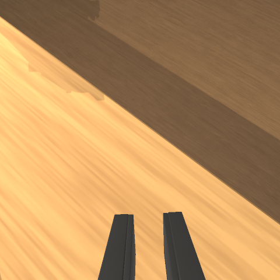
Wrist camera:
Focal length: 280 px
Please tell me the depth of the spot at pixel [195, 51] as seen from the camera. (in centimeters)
112.0 centimeters
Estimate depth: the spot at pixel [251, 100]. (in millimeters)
998 millimeters
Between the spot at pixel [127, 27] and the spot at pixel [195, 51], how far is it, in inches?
12.3 inches
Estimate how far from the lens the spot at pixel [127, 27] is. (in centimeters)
120.0 centimeters
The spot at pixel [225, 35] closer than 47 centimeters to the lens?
No
